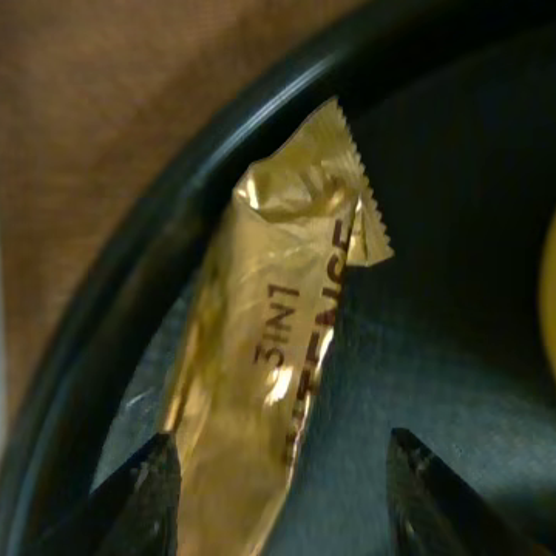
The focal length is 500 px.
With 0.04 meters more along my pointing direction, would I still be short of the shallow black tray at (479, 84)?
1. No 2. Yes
2
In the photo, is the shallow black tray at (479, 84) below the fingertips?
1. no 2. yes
1
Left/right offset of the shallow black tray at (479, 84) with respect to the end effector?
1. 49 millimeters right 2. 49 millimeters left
1
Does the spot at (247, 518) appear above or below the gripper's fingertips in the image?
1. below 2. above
1
